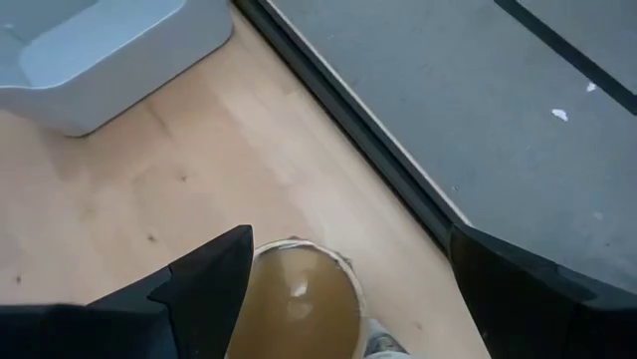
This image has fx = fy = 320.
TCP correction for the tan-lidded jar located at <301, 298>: 0.018m left, 0.029m down
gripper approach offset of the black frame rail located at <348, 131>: 0.149m
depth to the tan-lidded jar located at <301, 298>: 0.122m
